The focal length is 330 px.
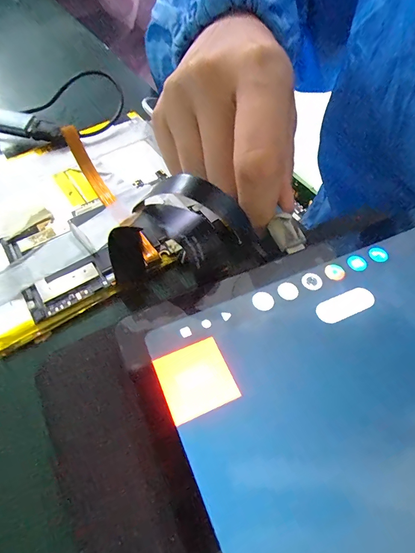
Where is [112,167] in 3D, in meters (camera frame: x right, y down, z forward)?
(-0.056, -0.064, 0.198)

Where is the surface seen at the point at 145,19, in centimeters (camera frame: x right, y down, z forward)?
(-10.1, -41.7, 54.4)

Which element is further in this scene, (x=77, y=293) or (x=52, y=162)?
(x=52, y=162)

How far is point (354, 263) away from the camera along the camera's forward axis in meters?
0.128

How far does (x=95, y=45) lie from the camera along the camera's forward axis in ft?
1.610

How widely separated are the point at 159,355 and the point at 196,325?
1.6cm

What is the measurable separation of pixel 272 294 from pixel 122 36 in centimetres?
59.3

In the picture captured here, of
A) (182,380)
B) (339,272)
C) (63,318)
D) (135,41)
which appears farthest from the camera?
(135,41)

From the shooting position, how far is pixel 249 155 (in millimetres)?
113

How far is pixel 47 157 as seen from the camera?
20.7cm

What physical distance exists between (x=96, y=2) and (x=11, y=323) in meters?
0.618

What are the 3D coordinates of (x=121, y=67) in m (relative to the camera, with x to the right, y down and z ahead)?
(-0.149, -0.364, 0.582)

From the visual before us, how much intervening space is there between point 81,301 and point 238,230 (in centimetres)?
7.5

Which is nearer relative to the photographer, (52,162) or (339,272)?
(339,272)

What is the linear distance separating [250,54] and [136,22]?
54.3 centimetres

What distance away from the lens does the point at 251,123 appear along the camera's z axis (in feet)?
0.377

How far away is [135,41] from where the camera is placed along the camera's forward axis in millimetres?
572

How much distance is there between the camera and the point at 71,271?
153 millimetres

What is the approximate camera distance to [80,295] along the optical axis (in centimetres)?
14.8

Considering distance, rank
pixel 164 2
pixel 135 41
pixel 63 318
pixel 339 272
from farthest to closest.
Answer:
pixel 135 41
pixel 164 2
pixel 63 318
pixel 339 272

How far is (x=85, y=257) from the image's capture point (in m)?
0.157

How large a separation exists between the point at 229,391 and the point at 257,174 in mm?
72
